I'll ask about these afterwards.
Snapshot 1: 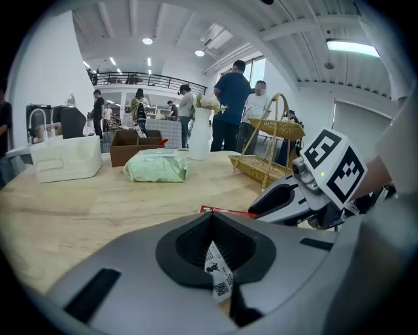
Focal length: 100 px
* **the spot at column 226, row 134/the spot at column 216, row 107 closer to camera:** The spot at column 216, row 107.
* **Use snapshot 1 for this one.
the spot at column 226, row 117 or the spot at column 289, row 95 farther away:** The spot at column 289, row 95.
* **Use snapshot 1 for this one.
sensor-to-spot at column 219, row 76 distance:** 444 centimeters.
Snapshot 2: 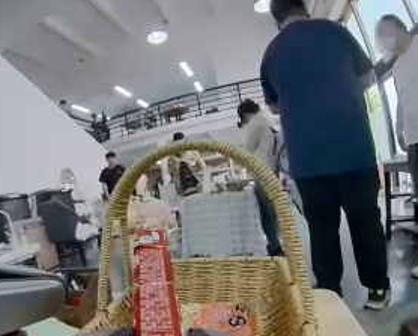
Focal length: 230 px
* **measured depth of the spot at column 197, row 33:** 516 centimeters.
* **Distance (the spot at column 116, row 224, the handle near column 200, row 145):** 10 centimeters.
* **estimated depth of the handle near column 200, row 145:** 16 centimeters.
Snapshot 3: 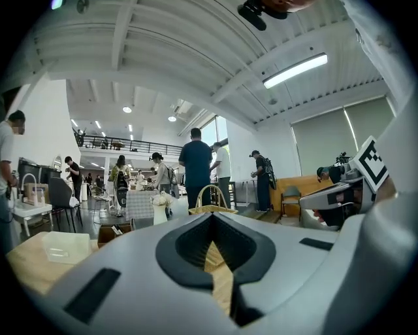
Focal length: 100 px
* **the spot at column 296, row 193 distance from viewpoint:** 201 centimeters.
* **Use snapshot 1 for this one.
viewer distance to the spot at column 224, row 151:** 74 centimeters.
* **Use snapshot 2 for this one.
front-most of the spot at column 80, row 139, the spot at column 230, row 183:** The spot at column 230, row 183.
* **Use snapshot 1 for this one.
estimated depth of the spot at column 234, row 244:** 7 centimeters.
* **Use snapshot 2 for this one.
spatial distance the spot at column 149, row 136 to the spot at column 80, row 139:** 210 centimeters.
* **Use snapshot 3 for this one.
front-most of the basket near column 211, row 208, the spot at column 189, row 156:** The basket near column 211, row 208.
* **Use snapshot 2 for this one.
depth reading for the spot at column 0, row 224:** 148 centimeters.
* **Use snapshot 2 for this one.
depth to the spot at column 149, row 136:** 594 centimeters.
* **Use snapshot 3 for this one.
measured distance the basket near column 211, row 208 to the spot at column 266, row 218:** 211 centimeters.
